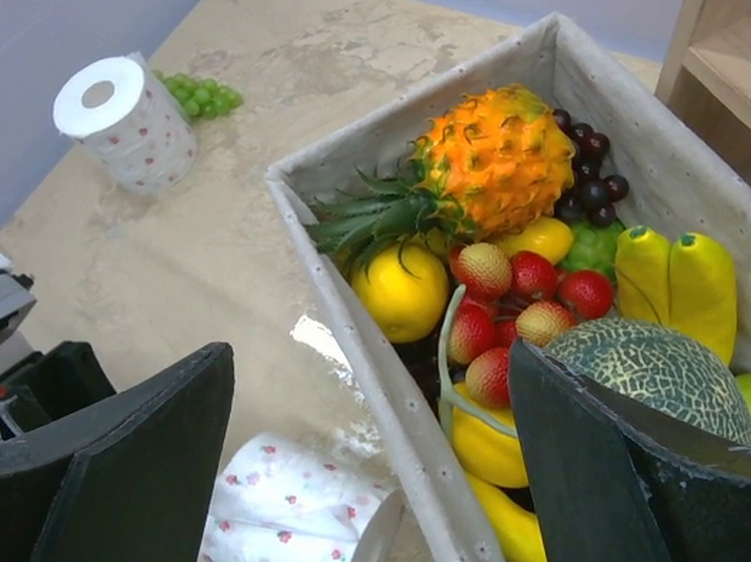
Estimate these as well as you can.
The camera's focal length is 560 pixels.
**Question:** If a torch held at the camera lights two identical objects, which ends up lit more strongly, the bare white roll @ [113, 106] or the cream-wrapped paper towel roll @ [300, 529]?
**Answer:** the cream-wrapped paper towel roll

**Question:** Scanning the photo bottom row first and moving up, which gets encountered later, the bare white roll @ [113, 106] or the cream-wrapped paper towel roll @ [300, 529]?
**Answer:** the bare white roll

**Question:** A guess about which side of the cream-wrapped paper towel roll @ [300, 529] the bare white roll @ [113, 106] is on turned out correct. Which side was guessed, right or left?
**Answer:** left

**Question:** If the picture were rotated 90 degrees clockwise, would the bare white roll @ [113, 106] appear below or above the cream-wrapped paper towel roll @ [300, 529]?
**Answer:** above

